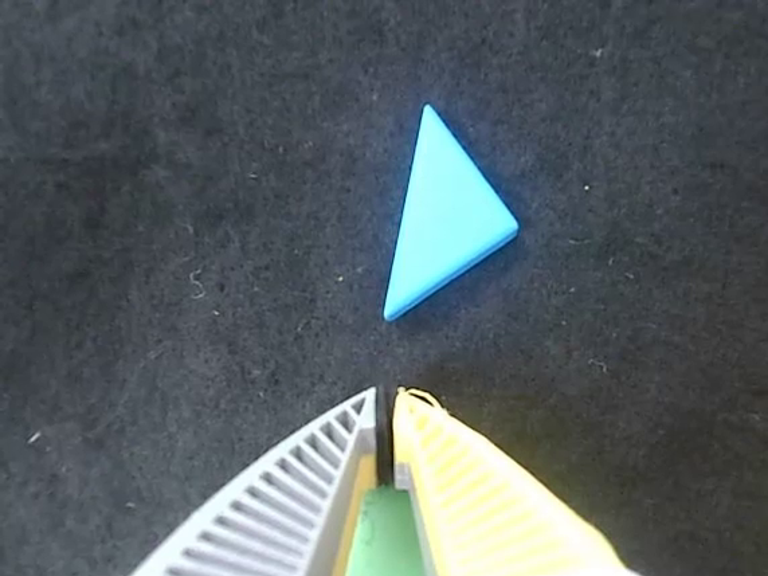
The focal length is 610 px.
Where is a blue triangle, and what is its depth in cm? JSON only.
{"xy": [446, 222], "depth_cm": 12.6}
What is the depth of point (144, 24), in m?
0.14
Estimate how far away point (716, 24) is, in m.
0.13
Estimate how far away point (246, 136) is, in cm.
14.0
